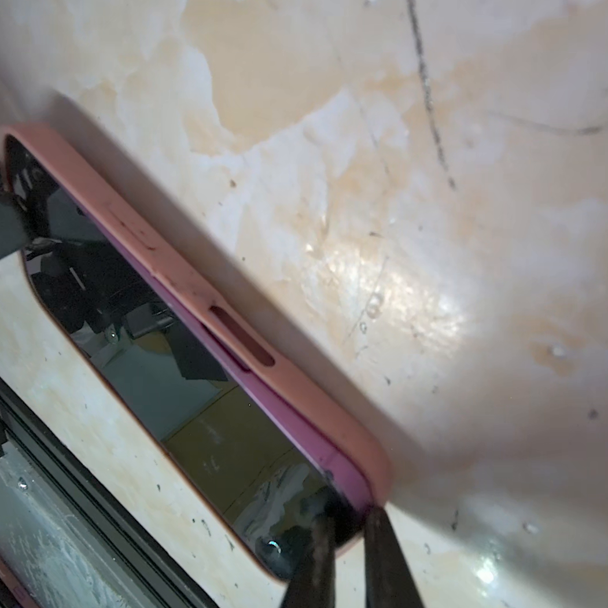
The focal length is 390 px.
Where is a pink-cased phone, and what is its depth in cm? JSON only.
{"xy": [331, 438], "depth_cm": 9.2}
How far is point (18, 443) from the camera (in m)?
0.28
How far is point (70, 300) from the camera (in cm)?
13.6
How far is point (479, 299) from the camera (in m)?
0.07
